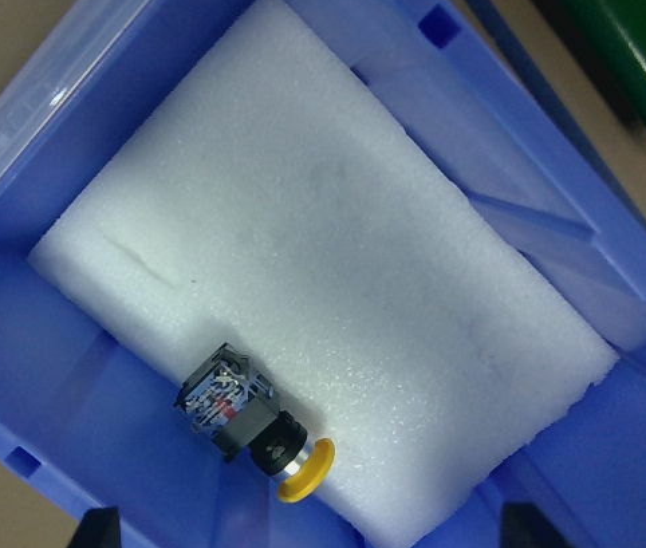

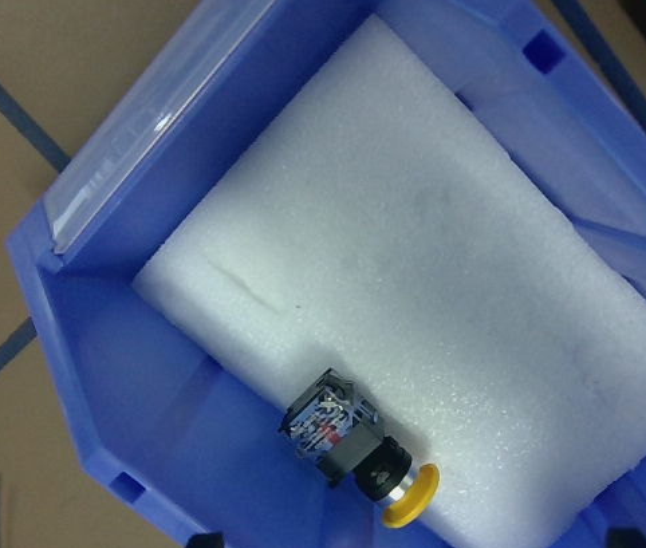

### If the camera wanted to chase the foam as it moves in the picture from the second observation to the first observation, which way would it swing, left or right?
left

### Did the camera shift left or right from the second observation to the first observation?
right

